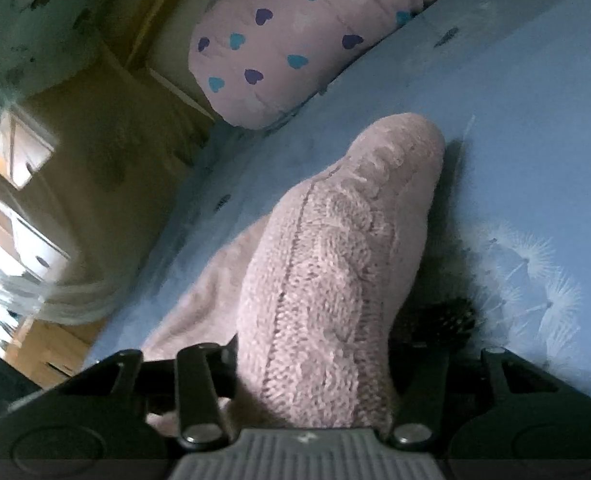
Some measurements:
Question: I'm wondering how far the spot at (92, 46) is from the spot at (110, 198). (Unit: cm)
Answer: ~77.1 cm

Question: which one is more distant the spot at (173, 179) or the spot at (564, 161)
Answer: the spot at (173, 179)

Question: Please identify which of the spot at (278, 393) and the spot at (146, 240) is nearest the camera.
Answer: the spot at (278, 393)

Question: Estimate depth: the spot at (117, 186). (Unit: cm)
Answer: ~117.6 cm

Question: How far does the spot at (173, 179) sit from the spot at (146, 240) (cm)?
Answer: ~30.8 cm

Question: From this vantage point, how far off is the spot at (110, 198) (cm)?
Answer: ~113.6 cm

